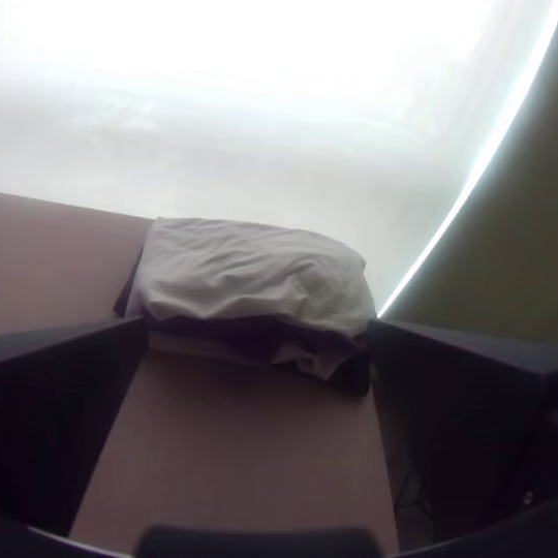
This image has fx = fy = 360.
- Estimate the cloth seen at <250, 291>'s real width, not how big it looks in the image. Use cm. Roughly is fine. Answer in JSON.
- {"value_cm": 18}
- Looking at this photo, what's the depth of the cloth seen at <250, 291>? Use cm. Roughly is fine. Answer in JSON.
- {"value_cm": 38}
